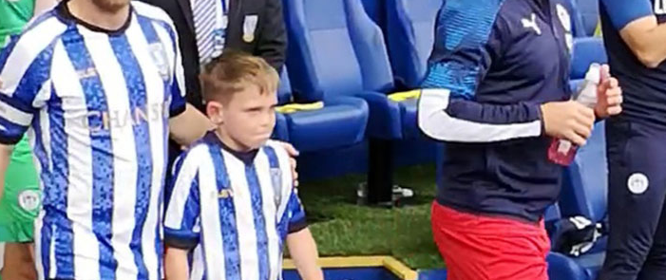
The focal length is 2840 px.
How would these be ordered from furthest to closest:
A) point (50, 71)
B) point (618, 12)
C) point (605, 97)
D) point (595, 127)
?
1. point (595, 127)
2. point (618, 12)
3. point (605, 97)
4. point (50, 71)

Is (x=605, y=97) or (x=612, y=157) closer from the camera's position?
(x=605, y=97)

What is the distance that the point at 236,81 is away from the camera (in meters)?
5.69

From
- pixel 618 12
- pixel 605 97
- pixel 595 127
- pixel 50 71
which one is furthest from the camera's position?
pixel 595 127

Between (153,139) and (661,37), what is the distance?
7.49 feet

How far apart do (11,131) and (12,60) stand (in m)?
0.13

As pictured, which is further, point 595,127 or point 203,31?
point 595,127

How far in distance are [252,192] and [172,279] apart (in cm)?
30

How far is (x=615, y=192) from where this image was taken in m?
7.65

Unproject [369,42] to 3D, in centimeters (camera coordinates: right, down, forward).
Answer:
(14, -38, 1100)

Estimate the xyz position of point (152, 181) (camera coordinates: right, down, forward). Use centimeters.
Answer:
(-34, 8, 531)

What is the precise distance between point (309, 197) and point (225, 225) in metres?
5.13

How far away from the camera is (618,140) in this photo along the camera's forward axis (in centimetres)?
768

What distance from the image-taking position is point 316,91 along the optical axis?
411 inches

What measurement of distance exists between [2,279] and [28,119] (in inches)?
65.9

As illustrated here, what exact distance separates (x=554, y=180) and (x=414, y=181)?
198 inches

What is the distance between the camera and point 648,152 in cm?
754

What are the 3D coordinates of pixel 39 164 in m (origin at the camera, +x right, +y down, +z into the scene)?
(-0.54, 0.05, 5.23)

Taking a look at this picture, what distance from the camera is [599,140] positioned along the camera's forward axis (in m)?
9.44

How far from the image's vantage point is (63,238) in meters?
5.18

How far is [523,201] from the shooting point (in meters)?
6.46

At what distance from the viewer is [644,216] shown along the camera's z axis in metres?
7.57

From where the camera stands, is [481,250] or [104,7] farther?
[481,250]
